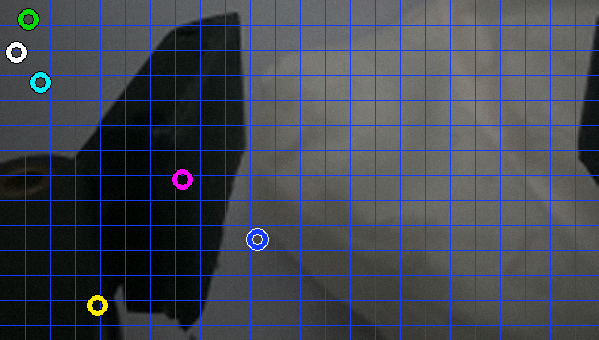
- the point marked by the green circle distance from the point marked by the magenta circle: 165 millimeters
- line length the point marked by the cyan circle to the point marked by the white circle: 15 millimeters
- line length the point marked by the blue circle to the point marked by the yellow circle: 124 millimeters
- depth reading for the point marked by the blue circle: 188 millimeters
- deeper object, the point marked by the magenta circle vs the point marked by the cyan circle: the point marked by the cyan circle
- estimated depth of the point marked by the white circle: 215 millimeters
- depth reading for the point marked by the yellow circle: 64 millimeters
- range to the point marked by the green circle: 221 millimeters
